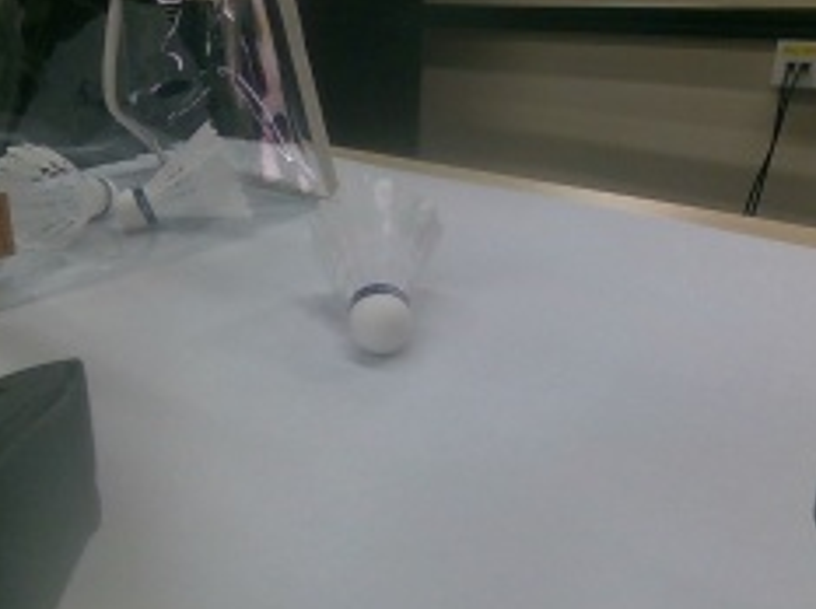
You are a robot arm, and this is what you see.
- Find the true width of the shuttlecock near column 376, row 225.
[A] 27 millimetres [B] 91 millimetres [C] 49 millimetres [D] 169 millimetres
- C
